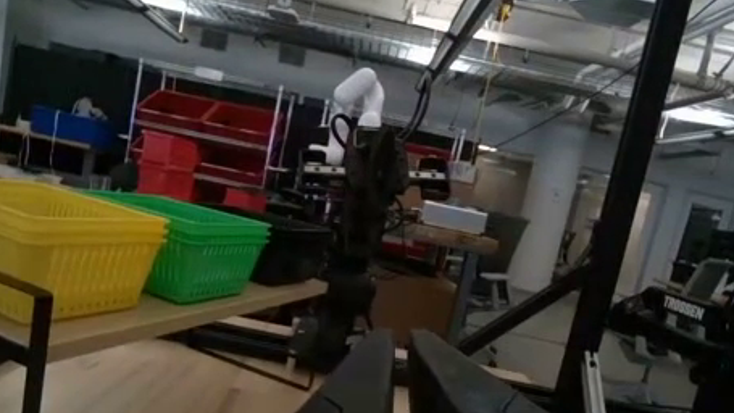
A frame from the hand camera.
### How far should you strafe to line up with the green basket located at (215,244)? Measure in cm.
Something like 13.2 cm left.

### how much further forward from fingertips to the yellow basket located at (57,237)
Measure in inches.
Approximately 7.9 in.

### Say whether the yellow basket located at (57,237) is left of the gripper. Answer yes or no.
Yes

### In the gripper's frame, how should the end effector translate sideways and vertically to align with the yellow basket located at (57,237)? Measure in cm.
Move 19.3 cm left and 3.5 cm down.

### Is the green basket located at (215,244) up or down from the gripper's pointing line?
Shift down.

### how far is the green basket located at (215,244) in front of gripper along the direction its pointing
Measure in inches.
Approximately 12.5 in.

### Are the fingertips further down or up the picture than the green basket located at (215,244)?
In the picture, the fingertips appear further down.

